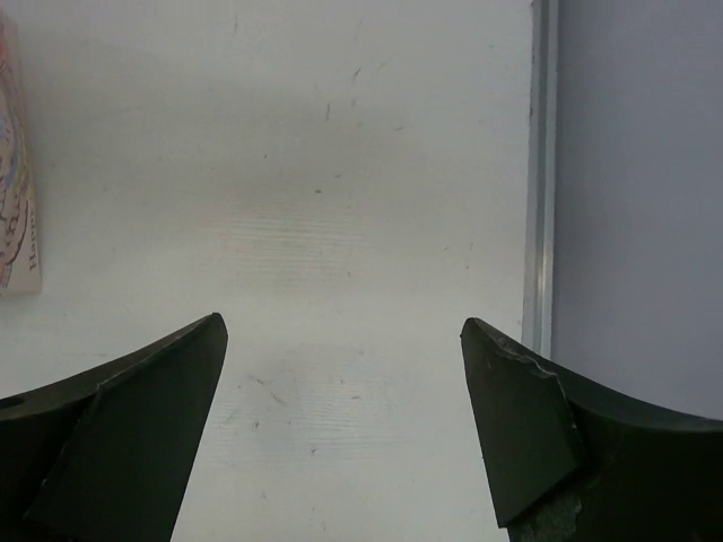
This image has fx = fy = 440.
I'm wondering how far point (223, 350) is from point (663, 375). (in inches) 12.5 inches
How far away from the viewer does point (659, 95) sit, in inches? 13.2 inches
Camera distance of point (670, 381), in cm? 31.1 centimetres
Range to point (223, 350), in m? 0.147 metres
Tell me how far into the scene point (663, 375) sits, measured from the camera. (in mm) 317 millimetres
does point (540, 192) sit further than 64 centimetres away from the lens No
